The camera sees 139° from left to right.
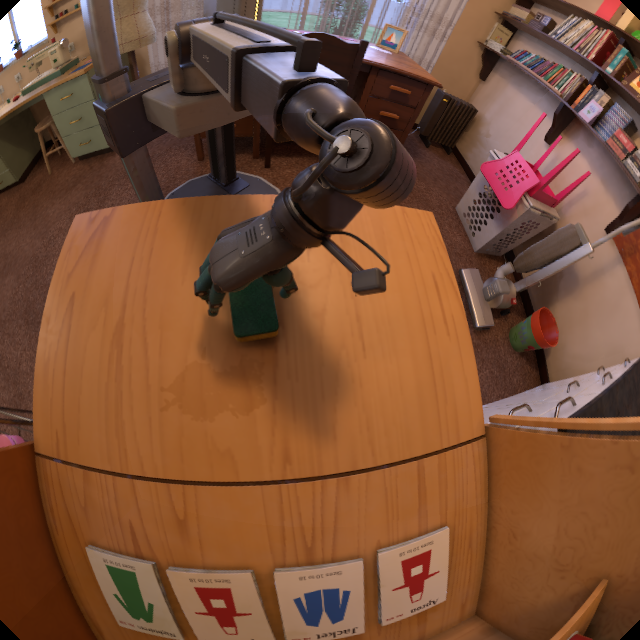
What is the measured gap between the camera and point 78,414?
0.925 ft

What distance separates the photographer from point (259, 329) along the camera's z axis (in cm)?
35.9

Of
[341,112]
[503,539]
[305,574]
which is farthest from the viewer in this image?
[503,539]

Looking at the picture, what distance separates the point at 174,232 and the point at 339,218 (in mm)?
355

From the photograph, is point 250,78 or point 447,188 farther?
point 447,188

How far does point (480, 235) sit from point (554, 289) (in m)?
0.630

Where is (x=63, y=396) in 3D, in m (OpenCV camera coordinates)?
(-0.434, 0.129, 0.282)

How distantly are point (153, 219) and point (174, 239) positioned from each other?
7.9 cm

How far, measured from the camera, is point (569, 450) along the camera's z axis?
223mm

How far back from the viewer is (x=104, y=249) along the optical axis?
0.378 m

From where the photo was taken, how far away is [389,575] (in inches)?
10.98

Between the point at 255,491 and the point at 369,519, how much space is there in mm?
182

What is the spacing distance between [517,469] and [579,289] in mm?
1489

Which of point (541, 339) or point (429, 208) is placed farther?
point (429, 208)

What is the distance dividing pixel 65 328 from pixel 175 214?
304 millimetres

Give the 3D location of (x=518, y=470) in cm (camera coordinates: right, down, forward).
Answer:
(34.1, 25.9, 31.1)

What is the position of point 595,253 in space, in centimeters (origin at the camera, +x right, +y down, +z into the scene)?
(159.2, -38.4, 89.0)

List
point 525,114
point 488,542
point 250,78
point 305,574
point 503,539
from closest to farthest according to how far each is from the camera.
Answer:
point 250,78 → point 305,574 → point 503,539 → point 488,542 → point 525,114

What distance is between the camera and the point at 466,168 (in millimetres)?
1882

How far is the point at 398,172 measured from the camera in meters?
0.168

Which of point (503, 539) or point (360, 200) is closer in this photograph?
point (360, 200)

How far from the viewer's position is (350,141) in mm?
151

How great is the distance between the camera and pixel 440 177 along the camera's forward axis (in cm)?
176.9
